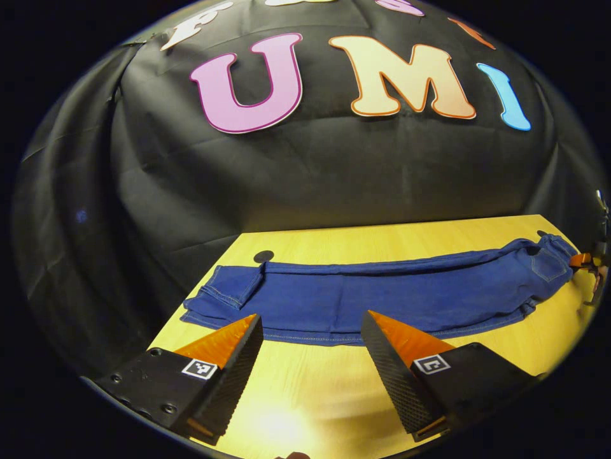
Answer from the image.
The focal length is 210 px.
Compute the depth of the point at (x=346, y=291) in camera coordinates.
About 349 millimeters.
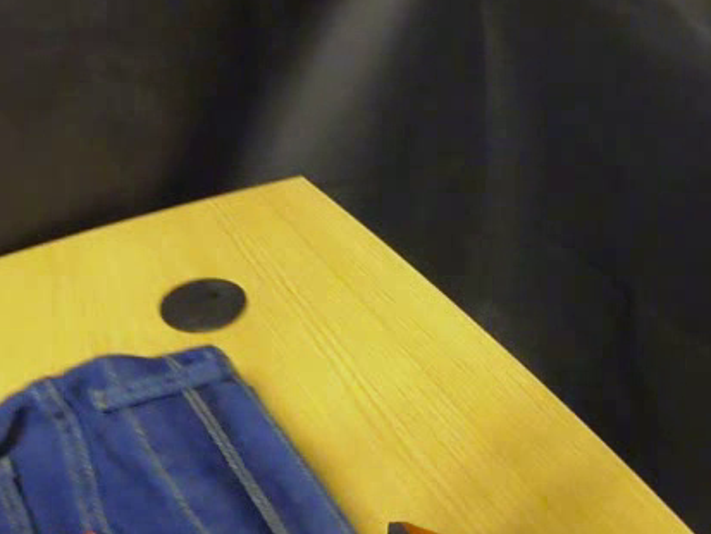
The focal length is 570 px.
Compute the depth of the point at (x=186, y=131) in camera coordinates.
About 427 millimeters.
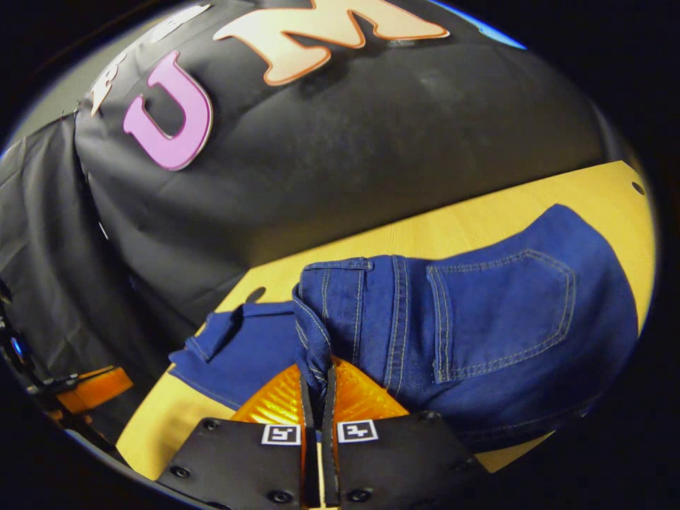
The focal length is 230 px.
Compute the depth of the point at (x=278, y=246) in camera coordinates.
About 504 millimeters.
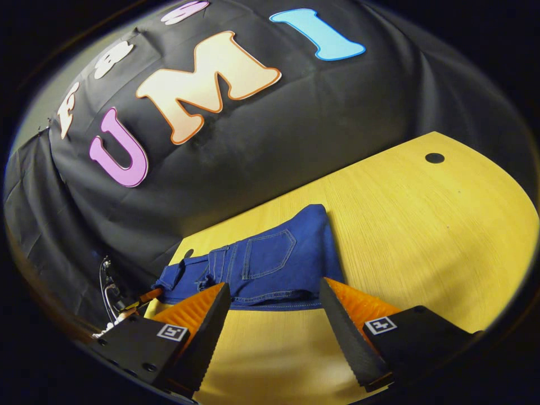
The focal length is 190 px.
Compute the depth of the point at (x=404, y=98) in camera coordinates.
About 353 millimeters.
